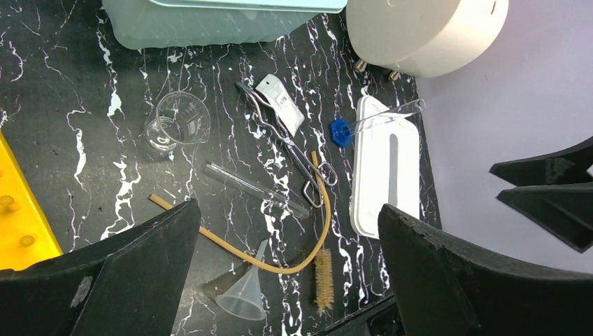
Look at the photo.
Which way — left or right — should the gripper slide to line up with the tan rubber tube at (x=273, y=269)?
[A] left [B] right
A
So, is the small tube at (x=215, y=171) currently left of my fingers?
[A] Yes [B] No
A
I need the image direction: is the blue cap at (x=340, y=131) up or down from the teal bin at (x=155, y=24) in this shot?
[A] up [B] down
B
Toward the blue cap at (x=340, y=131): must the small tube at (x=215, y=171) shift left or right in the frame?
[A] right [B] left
A
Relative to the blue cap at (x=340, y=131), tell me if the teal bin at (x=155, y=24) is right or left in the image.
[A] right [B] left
B
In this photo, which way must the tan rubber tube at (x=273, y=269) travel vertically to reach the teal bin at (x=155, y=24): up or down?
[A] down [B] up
B
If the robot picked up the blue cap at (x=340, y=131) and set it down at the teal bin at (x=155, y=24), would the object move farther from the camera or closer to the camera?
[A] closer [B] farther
A
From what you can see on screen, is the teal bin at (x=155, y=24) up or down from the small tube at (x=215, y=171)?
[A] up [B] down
A
